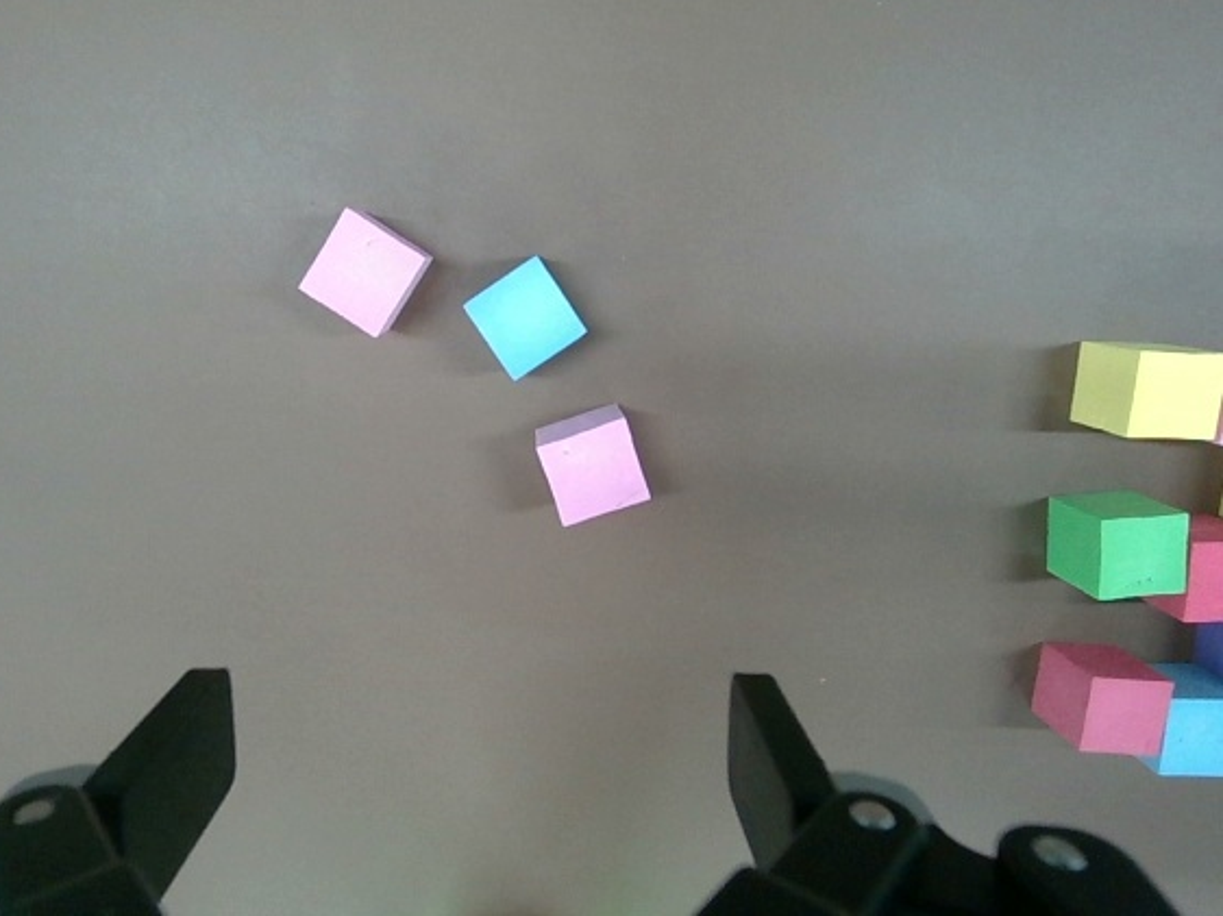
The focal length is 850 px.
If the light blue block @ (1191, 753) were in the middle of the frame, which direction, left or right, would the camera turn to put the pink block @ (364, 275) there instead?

left

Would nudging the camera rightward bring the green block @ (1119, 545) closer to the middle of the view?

yes

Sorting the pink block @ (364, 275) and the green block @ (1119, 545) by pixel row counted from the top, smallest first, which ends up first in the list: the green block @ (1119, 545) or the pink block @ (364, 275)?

the pink block

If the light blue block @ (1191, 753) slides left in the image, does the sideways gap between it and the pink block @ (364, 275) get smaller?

yes

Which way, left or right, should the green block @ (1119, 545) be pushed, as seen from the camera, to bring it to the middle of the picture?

left

